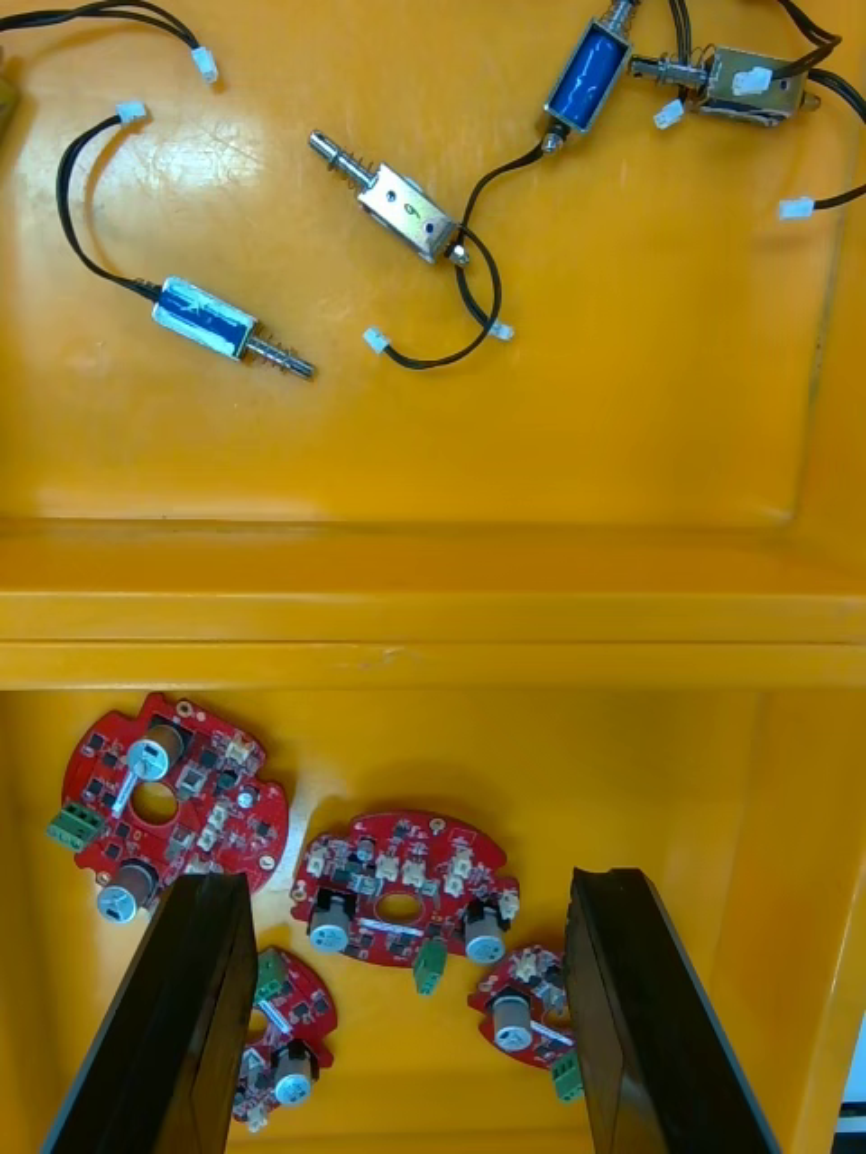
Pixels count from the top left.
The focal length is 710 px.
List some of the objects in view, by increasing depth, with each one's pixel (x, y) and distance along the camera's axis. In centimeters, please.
1. yellow plastic bin: [589, 588]; 20.6 cm
2. blue solenoid: [603, 54]; 20.8 cm
3. blue solenoid: [181, 307]; 22.2 cm
4. red circuit board: [228, 819]; 27.3 cm
5. red circuit board: [448, 864]; 28.5 cm
6. red circuit board: [531, 972]; 29.9 cm
7. red circuit board: [309, 1012]; 31.4 cm

